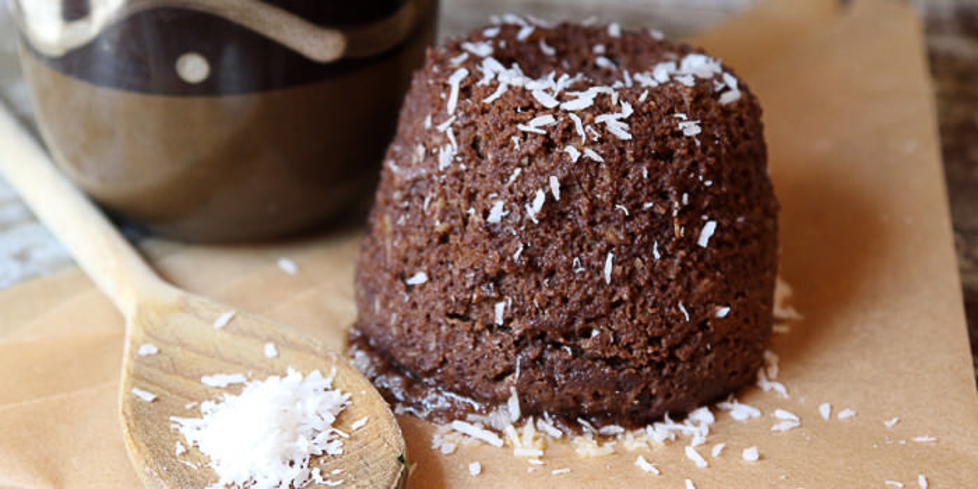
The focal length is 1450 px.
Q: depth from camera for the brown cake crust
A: Roughly 26.2 cm
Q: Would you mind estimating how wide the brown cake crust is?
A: Roughly 7.5 cm
